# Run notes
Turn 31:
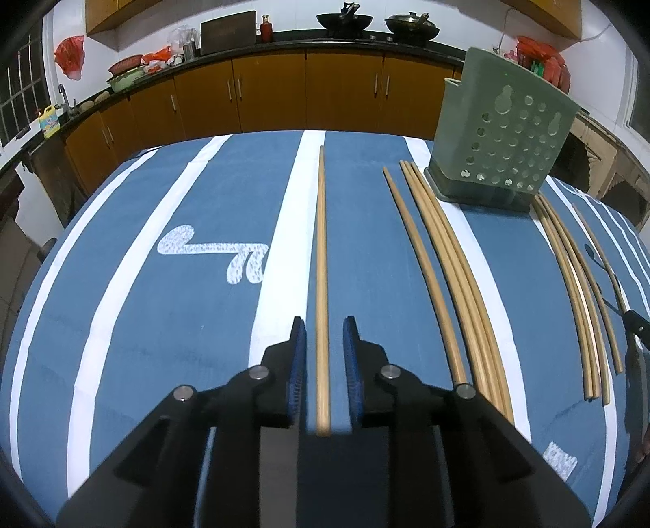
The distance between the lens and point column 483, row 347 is 12 centimeters.
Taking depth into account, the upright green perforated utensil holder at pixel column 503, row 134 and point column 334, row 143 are 19 centimeters apart.
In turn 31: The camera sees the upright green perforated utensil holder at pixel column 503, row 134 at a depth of 14 centimeters.
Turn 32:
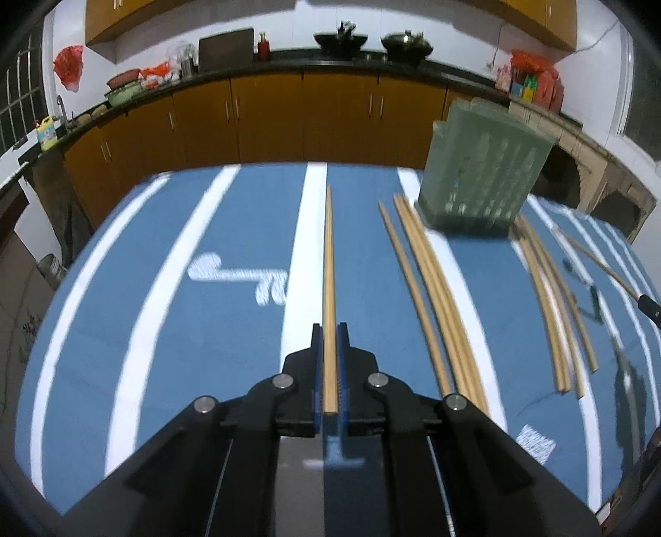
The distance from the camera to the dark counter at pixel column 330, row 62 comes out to 94 centimeters.
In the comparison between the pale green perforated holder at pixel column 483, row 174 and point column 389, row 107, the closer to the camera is the pale green perforated holder at pixel column 483, row 174.
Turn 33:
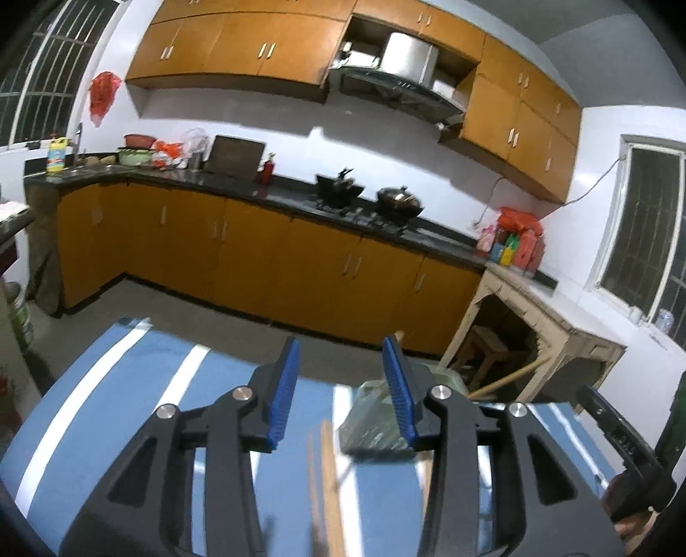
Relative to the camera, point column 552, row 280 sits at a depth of 157 centimeters.
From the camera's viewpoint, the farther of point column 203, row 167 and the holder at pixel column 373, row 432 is point column 203, row 167.
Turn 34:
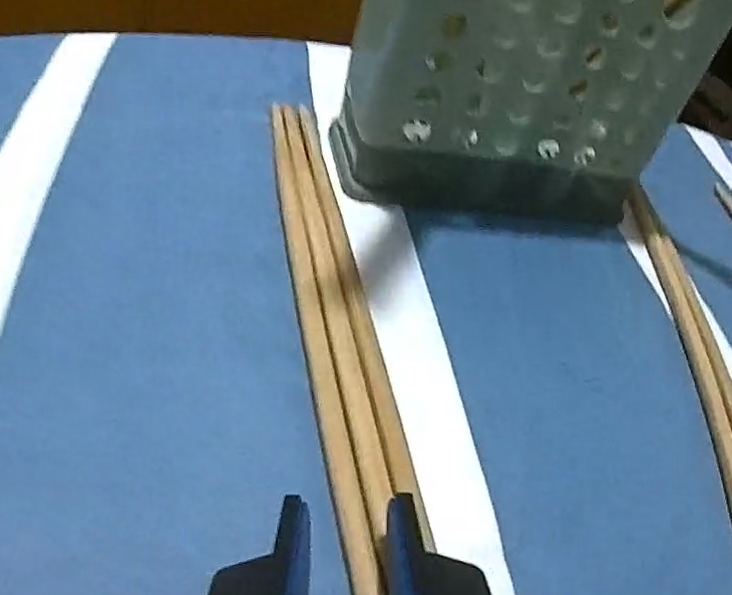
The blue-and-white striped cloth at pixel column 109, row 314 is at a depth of 17 centimeters.
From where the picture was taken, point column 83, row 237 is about 19 centimeters away.
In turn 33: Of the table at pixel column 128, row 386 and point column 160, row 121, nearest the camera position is the table at pixel column 128, row 386.
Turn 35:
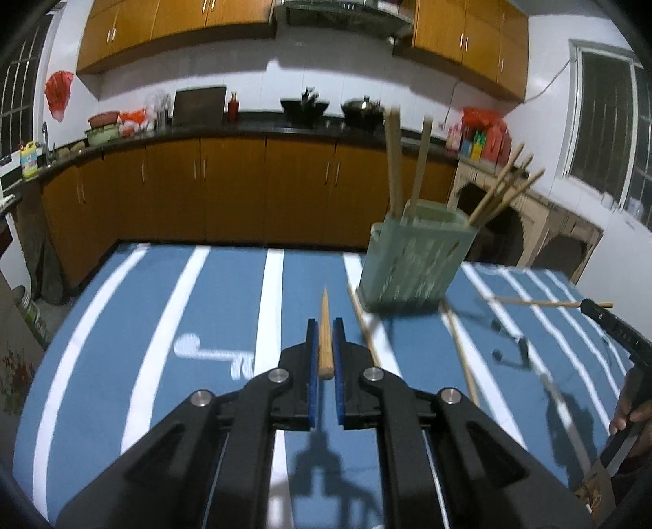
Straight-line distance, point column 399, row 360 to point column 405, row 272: 11 centimeters.
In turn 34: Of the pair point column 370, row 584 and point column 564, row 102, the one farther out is point column 564, row 102.
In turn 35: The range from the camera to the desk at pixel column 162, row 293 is 30 centimeters.
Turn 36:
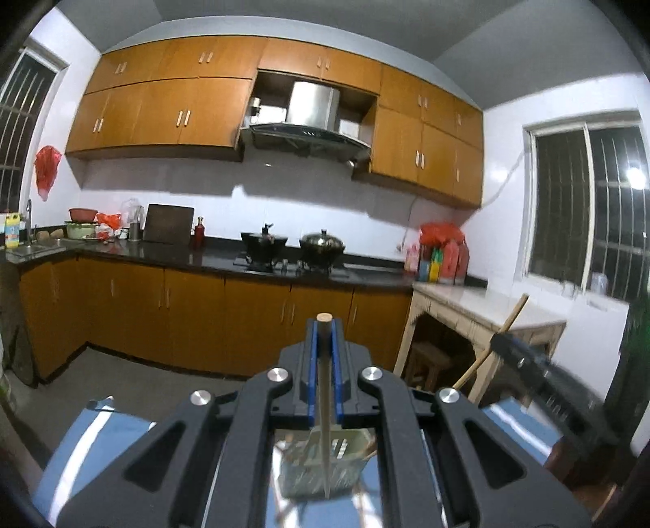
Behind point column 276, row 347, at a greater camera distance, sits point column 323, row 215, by 49 centimeters.
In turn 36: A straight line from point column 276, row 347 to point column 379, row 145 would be 151 centimeters long.
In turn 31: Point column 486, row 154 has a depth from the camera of 16 centimeters.
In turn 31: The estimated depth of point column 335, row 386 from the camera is 11 centimeters.
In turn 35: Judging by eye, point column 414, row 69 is 144 centimeters from the camera.
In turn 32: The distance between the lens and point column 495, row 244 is 25 centimeters.
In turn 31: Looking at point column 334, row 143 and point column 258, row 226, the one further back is point column 334, row 143.
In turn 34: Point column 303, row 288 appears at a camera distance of 18 centimeters.
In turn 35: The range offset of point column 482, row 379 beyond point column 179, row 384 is 5 centimeters.
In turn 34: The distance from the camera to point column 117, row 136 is 23 centimeters.
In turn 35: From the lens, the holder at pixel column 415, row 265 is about 30 centimeters away.
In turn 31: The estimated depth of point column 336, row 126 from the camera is 121 centimeters.
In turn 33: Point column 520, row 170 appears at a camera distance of 143 centimeters.
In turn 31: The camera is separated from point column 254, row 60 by 90 centimeters.
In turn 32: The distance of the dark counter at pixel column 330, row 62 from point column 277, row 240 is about 121 centimeters.
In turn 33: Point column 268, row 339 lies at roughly 147 centimeters from the camera.
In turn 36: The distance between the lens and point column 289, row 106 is 146 centimeters.
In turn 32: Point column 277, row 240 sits 24 centimeters from the camera.
